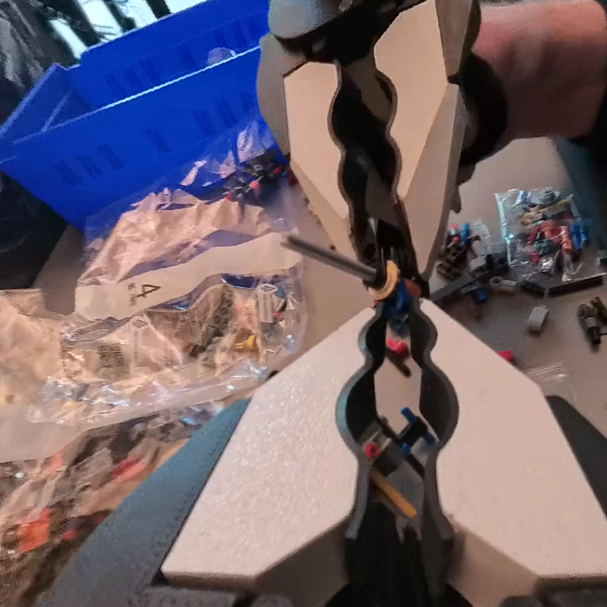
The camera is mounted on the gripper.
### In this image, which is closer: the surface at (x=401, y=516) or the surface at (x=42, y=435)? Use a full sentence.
Depth-wise, of the surface at (x=401, y=516) and the surface at (x=42, y=435), the nearer is the surface at (x=401, y=516).

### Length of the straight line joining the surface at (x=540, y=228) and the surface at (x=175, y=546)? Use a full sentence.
The direct distance between the surface at (x=540, y=228) and the surface at (x=175, y=546) works out to 29.7 cm.

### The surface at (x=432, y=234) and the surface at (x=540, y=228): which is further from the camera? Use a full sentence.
From the camera's viewpoint, the farther of the surface at (x=432, y=234) and the surface at (x=540, y=228) is the surface at (x=540, y=228).

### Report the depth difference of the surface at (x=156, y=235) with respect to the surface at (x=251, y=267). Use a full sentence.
Along the optical axis, the surface at (x=156, y=235) is offset behind the surface at (x=251, y=267) by 6.2 cm.

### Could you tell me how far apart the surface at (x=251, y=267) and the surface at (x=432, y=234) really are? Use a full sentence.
The straight-line distance between the surface at (x=251, y=267) and the surface at (x=432, y=234) is 24.7 cm.

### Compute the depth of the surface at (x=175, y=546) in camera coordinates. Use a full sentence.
The picture puts the surface at (x=175, y=546) at a depth of 6.8 cm.

